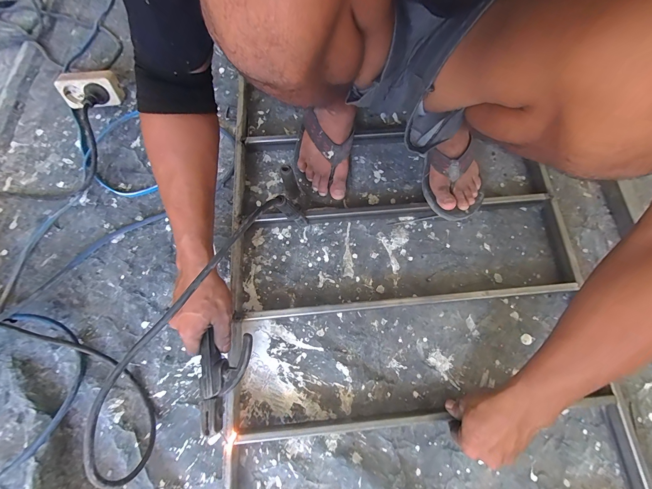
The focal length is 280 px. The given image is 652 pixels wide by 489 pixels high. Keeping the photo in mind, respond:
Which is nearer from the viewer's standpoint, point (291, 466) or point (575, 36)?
point (575, 36)

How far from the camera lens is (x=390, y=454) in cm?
44.8

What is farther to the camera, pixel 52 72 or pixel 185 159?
pixel 52 72

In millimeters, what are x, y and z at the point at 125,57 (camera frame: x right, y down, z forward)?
(-478, -445, 673)

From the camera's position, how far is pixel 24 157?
578 mm

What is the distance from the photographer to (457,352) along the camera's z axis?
1.630ft

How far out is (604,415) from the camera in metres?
0.463

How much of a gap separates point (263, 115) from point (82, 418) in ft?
2.116

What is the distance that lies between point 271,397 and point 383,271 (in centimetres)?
29.3

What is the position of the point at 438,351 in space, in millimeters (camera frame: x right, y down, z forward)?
(198, 188, 496)

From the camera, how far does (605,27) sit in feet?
0.498

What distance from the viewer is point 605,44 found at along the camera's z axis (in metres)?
0.152

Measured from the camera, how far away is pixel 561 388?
294 millimetres

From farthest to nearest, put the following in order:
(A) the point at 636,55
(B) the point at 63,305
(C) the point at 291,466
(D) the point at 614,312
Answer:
(B) the point at 63,305
(C) the point at 291,466
(D) the point at 614,312
(A) the point at 636,55

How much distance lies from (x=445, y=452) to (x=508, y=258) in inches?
14.31

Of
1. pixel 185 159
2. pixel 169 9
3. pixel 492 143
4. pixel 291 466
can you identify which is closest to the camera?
pixel 169 9

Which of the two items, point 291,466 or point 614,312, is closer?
point 614,312

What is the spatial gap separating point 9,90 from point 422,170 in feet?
3.062

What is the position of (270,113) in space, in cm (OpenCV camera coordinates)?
(-12.6, -29.5, 63.7)

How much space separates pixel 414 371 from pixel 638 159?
16.06 inches

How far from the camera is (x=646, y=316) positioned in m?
0.238

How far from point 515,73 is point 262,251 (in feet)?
1.465

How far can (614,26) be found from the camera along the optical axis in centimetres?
14.9
